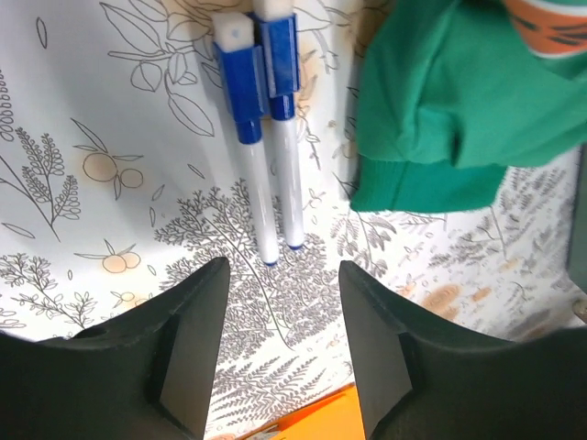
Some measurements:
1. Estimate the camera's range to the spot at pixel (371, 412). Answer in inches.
3.6 inches
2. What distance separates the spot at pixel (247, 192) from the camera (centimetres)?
15.3 centimetres
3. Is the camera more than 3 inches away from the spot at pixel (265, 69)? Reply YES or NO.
YES
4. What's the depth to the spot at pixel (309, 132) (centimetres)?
14.5 centimetres
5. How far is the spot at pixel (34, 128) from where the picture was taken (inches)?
4.3 inches
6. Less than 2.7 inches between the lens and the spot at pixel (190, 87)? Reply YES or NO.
NO
